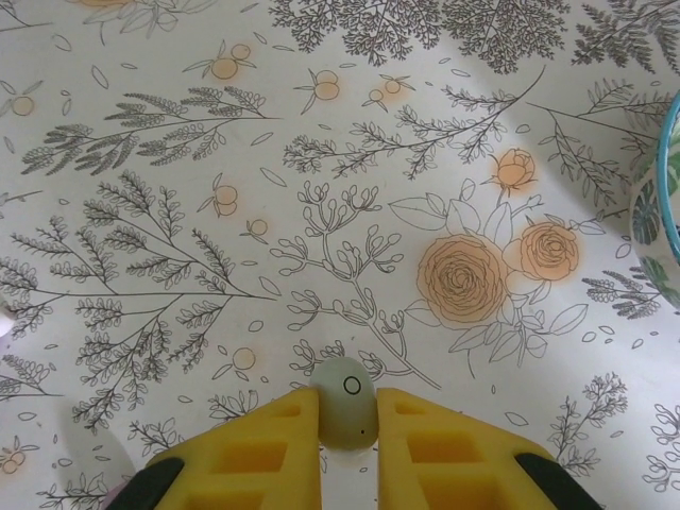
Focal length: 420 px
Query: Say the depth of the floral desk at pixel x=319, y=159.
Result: 7 inches
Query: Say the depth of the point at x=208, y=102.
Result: 7 inches
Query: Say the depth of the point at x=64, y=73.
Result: 7 inches
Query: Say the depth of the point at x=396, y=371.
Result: 7 inches
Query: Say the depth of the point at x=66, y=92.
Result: 7 inches
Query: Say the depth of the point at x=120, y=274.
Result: 7 inches
